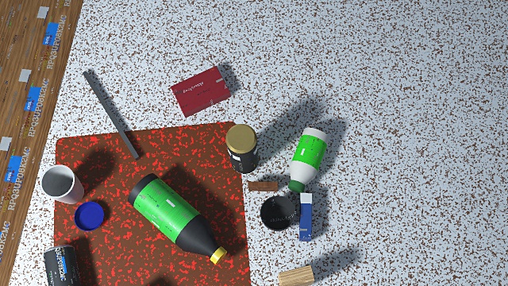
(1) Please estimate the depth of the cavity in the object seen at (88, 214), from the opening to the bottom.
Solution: 11mm
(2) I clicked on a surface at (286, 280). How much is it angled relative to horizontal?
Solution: 1 deg
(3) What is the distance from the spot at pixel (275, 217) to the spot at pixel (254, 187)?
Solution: 66mm
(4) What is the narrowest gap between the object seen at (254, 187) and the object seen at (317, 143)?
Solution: 18mm
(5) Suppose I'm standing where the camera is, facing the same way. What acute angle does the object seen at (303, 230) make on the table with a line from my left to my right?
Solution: 87 deg
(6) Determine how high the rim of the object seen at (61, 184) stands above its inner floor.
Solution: 75mm
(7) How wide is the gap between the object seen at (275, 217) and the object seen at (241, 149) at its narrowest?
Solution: 68mm
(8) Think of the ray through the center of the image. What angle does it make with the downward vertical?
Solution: 19 deg
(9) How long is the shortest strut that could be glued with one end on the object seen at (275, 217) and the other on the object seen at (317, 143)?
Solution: 25mm
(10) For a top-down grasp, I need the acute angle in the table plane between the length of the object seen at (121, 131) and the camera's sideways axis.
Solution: 57 deg
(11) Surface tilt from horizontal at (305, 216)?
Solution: 0 deg
